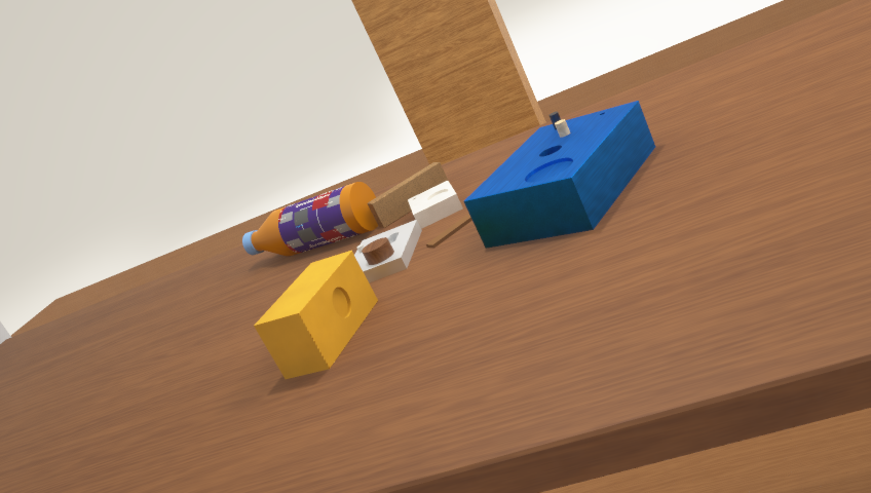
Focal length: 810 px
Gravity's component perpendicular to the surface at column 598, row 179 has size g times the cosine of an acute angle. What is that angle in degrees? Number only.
90

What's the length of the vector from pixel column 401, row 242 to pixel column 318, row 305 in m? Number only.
0.180

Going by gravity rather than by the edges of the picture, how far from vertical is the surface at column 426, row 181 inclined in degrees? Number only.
0

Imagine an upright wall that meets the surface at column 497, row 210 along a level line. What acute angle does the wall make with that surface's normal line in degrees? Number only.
90

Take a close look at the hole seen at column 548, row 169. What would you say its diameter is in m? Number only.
0.045

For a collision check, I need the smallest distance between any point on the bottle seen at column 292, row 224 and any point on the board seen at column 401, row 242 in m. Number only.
0.048

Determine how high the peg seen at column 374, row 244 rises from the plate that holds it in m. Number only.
0.015

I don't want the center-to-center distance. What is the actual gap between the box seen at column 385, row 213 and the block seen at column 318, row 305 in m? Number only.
0.205

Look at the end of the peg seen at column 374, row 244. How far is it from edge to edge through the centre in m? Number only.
0.029

